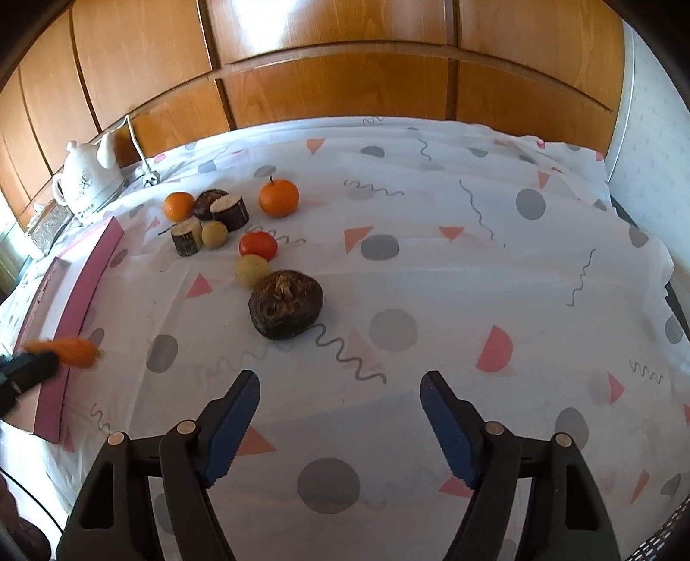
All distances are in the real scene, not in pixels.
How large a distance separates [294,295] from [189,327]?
0.296 feet

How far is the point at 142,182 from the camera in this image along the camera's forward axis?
40.0 cm

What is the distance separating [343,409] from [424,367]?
0.052m

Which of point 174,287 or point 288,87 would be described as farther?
point 288,87

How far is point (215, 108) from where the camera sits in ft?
1.164

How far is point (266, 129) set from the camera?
374mm

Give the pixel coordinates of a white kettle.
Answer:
[84,186]

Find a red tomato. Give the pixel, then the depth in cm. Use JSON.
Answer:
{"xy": [258, 245], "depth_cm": 19.7}

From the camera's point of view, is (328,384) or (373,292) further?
(373,292)

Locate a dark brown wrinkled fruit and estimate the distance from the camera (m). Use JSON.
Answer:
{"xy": [287, 304], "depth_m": 0.155}

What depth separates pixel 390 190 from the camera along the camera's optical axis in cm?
26.0

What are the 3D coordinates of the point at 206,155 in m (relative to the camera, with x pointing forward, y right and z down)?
(0.382, -0.237, -0.261)

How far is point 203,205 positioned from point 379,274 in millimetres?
205

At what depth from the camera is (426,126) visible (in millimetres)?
343

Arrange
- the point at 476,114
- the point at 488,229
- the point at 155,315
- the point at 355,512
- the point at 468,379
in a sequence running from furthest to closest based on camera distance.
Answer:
the point at 476,114, the point at 488,229, the point at 155,315, the point at 468,379, the point at 355,512

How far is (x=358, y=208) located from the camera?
0.803ft

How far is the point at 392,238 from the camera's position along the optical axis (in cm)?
21.4

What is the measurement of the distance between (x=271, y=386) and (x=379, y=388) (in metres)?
0.062

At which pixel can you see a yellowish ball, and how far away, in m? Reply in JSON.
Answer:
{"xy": [251, 270], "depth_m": 0.181}

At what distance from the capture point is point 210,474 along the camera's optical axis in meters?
0.062

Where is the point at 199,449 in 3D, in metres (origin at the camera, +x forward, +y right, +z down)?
(0.067, -0.045, 0.048)
